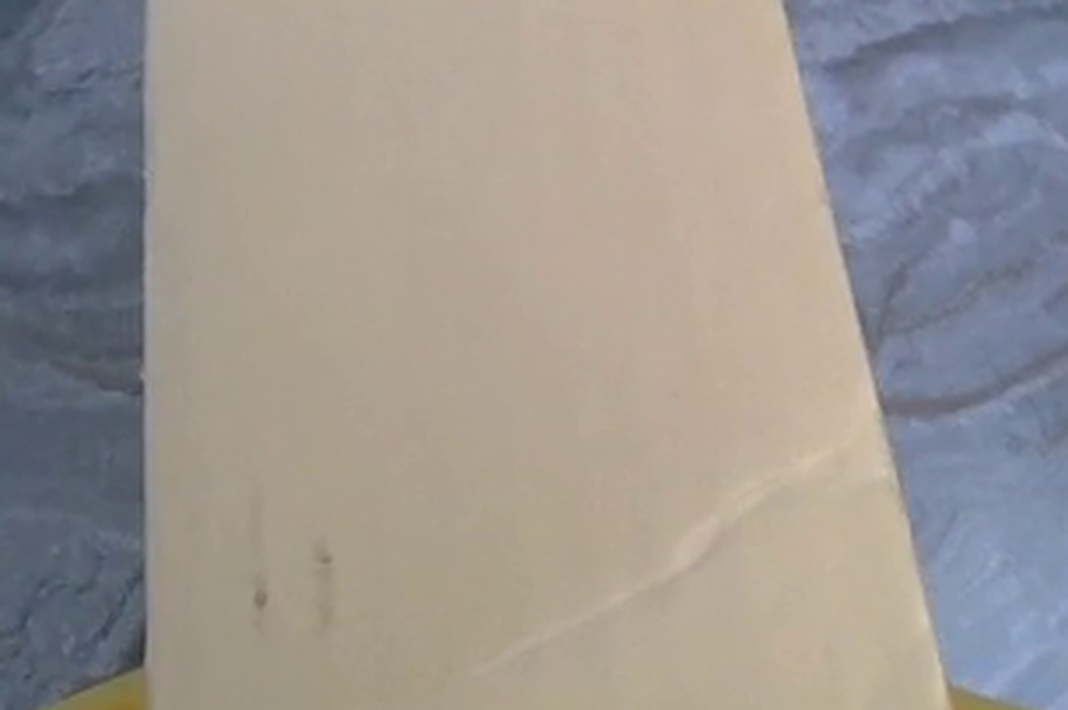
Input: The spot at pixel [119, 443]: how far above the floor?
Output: Its height is 0 mm.
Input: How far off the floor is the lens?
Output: The camera is at 211 mm.
